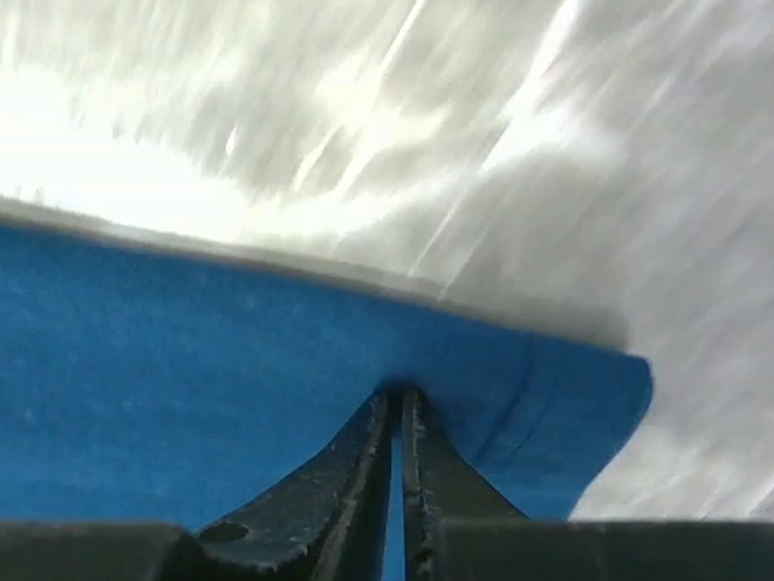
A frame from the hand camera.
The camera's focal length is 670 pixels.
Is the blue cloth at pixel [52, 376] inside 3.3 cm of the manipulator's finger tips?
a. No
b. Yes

a. No

